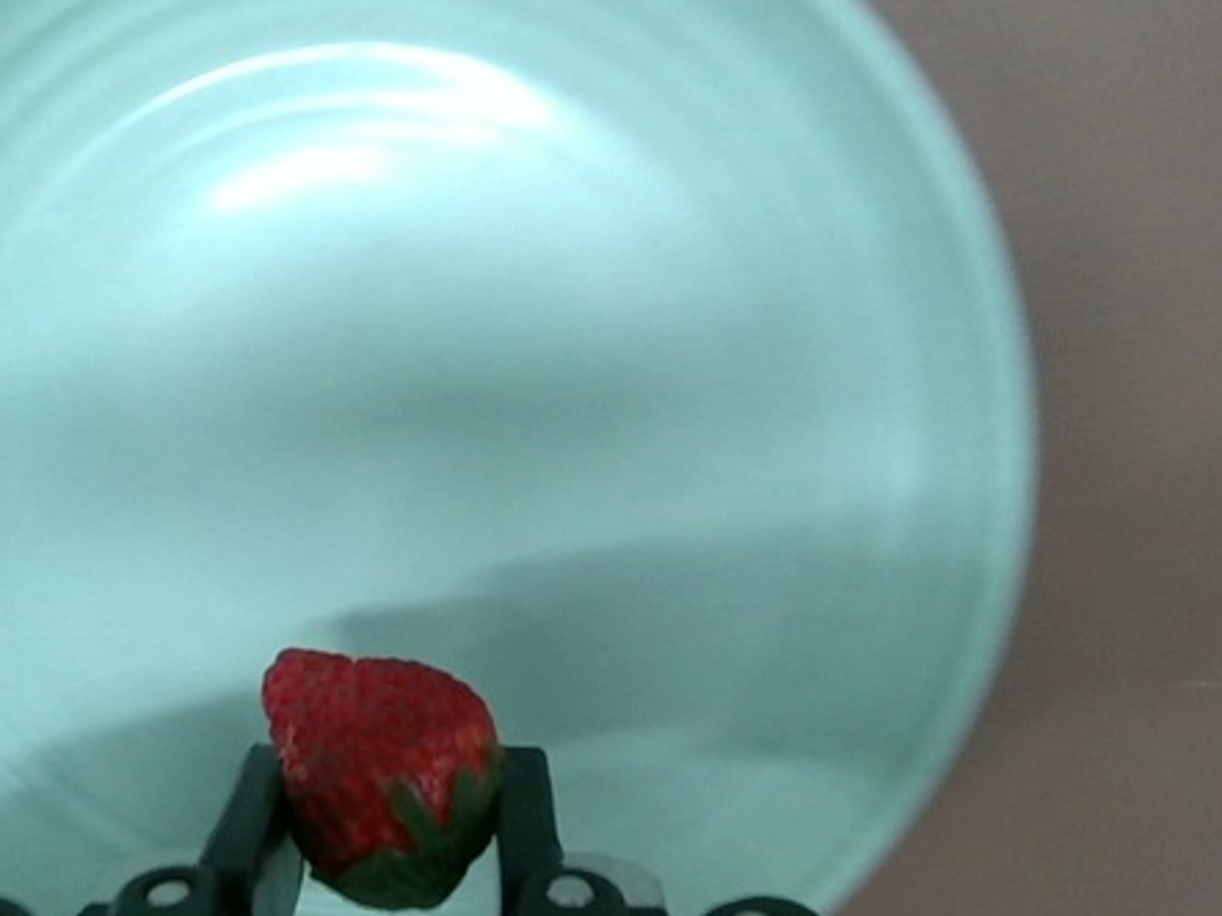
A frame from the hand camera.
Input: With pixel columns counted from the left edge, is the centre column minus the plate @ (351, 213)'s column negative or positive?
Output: Positive
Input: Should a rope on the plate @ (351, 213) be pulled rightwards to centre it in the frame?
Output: Yes
